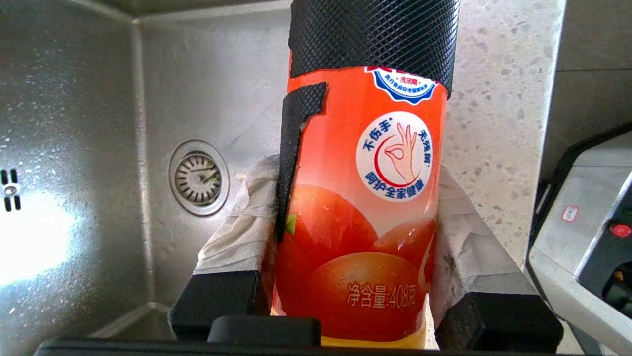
**What's the camera depth reading for the spot at pixel 620,95? Tell me briefly.**
Approximately 74.7 centimeters.

**Say whether the spot at pixel 220,87 sits closer to the lens than the spot at pixel 336,14 does.**
No.

**Depth estimate for the spot at pixel 163,247, please. Answer in a sentence.**
The camera is 50.8 centimeters from the spot at pixel 163,247.

**What depth does the camera see the spot at pixel 425,283 at? Answer in a sentence.**
The camera is 10.5 centimeters from the spot at pixel 425,283.

**Would you say the spot at pixel 363,88 lies more than 16 centimeters from where the camera is?**
No.

**From where this photo was taken, how far away is the spot at pixel 304,68? Tell me briefly.**
Around 10.6 centimeters.

